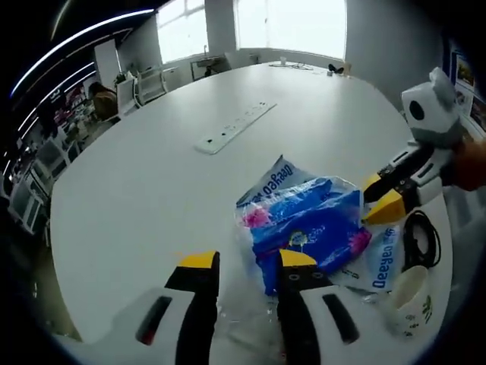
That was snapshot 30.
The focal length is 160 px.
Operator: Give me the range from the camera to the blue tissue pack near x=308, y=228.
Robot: I'd say 14.2 cm.
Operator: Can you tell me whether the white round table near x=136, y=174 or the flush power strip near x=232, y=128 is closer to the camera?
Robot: It looks like the white round table is nearer.
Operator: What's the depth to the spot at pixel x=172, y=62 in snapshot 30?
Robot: Looks like 270.6 cm.
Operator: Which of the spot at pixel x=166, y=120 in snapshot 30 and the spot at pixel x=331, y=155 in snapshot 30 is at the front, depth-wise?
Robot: The nearer one is the spot at pixel x=331, y=155 in snapshot 30.
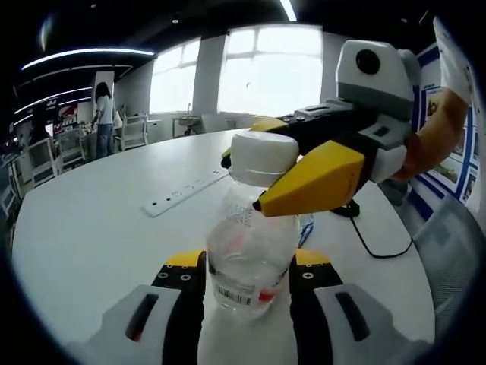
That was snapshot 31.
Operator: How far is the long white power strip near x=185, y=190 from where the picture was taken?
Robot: It's about 36.4 cm away.
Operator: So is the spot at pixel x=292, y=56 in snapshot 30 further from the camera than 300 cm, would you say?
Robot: No
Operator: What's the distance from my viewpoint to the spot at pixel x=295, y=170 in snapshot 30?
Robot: It's about 22.4 cm away.
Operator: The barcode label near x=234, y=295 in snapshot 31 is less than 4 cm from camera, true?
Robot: No
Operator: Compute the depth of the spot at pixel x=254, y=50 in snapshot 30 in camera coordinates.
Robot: I'd estimate 194.1 cm.
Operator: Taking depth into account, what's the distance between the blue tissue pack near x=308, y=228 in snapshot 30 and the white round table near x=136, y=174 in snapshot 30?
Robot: That's roughly 30.2 cm.
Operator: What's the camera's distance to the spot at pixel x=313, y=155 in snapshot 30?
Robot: Depth: 26.8 cm.
